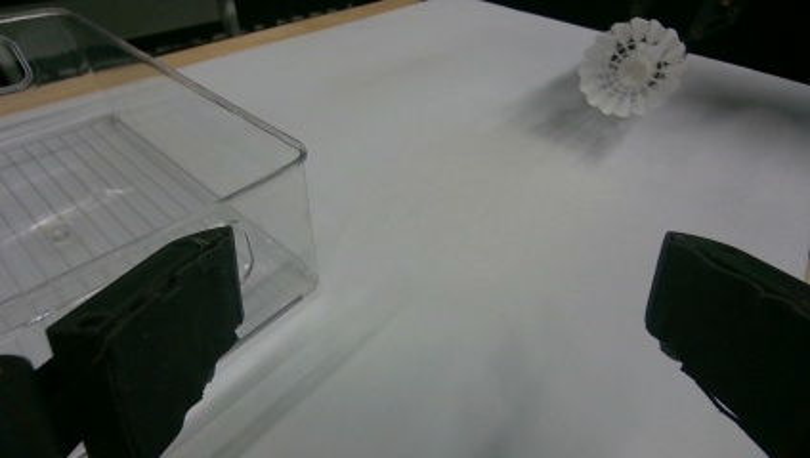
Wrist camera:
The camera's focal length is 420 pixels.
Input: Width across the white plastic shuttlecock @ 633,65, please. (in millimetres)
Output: 65
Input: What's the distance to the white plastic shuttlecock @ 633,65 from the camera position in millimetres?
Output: 296
